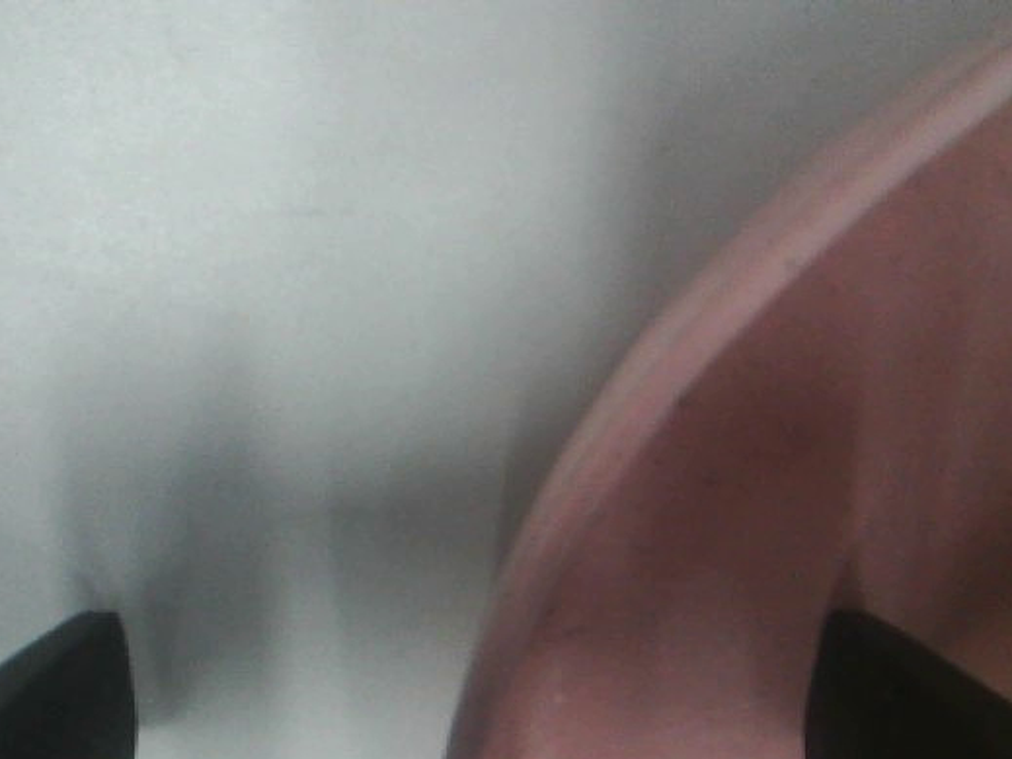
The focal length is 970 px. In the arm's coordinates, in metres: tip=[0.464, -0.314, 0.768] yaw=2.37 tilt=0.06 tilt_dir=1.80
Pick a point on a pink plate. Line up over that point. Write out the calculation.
Pink plate: pixel (780, 490)
Where the gripper would land: (471, 682)
Gap right in the picture ≈ 0.036 m
Gap up in the picture ≈ 0.026 m
Picture right, in the arm's axes = (cos(yaw), sin(yaw)) = (cos(2.37), sin(2.37)) = (-0.717, 0.697)
Picture up, in the arm's axes = (-sin(yaw), cos(yaw)) = (-0.697, -0.717)
Move = gap right × picture right + gap up × picture up = 0.036 × (-0.717, 0.697) + 0.026 × (-0.697, -0.717) = (-0.044, 0.006) m
Goal = tip + move = (0.464, -0.314) + (-0.044, 0.006) = (0.420, -0.308) m
Distance to move = √((-0.044)² + 0.006²) = 0.044 m
Lined up to begin with (within 0.02 m)? 0.044 ≥ 0.02, so no
